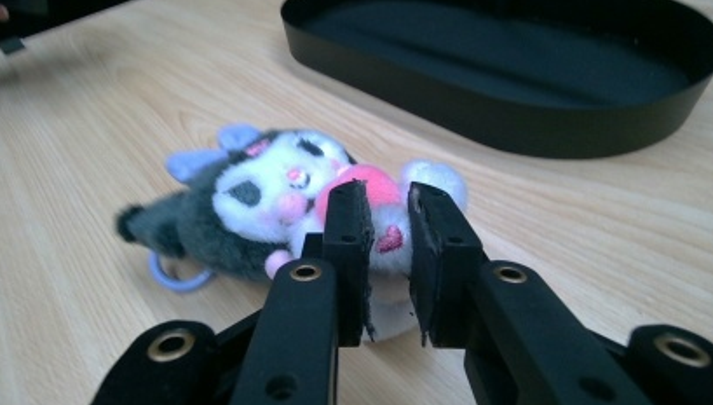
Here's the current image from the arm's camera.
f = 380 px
Need the farther of the surface at (124, 278) and the surface at (483, 377) from the camera.
Options: the surface at (483, 377) | the surface at (124, 278)

the surface at (124, 278)

distance from the surface at (187, 138) to the surface at (570, 231)?
Options: 21.9 centimeters | 13.0 centimeters

21.9 centimeters

From where the camera is, is the surface at (169, 309) the more distant one compared to the surface at (63, 124)?
Options: No | Yes

No

Find the depth of the surface at (187, 138).
Options: 23.9 centimeters | 39.2 centimeters

23.9 centimeters

